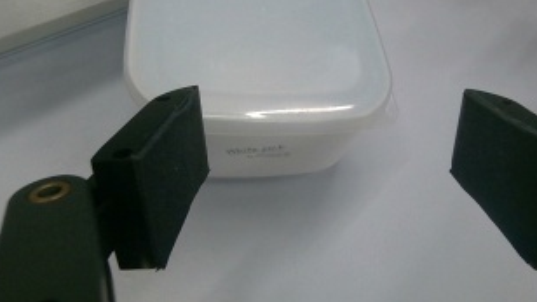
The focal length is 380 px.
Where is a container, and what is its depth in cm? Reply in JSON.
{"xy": [251, 28], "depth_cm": 16.7}
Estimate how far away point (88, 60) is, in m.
0.214
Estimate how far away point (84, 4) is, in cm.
21.5
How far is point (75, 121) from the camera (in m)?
0.192
